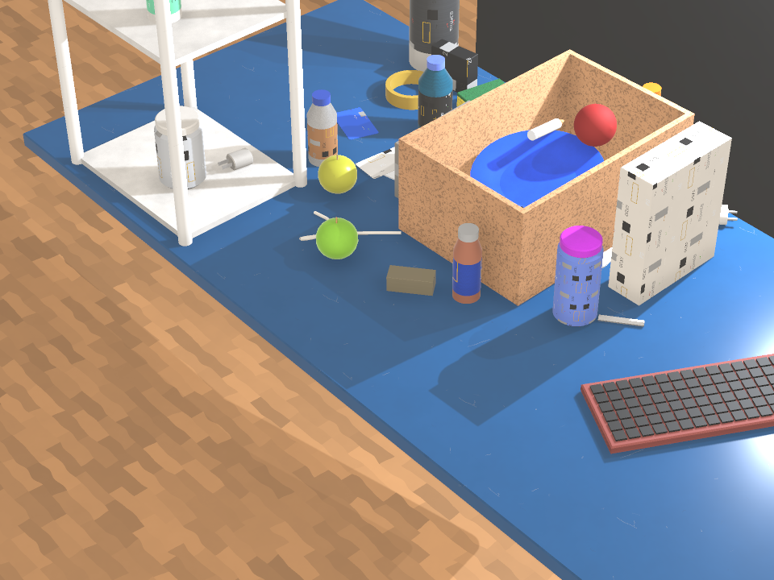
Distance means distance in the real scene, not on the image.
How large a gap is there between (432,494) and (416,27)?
94.2 cm

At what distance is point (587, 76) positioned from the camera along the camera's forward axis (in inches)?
107.14

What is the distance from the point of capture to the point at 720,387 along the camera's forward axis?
2.34 m

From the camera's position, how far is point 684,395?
2326 mm

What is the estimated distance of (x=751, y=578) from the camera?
6.858 ft

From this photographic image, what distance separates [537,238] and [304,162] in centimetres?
45.9

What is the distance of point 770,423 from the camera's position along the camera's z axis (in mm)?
2293

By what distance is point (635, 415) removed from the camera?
229.5 cm

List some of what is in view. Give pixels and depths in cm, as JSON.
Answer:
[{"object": "box", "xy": [458, 64], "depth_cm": 292.0}, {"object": "plate", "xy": [533, 164], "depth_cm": 264.8}]

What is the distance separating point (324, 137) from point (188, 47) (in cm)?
36.2

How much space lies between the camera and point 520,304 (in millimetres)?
2501

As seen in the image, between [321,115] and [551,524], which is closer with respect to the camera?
[551,524]

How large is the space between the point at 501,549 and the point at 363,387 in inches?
37.77

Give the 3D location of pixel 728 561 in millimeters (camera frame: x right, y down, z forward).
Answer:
(428, 341, 2112)

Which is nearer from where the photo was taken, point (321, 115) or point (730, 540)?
point (730, 540)

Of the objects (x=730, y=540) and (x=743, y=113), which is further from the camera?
(x=743, y=113)

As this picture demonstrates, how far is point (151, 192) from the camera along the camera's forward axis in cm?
271.0

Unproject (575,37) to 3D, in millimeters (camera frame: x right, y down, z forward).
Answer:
(371, -498, 3318)
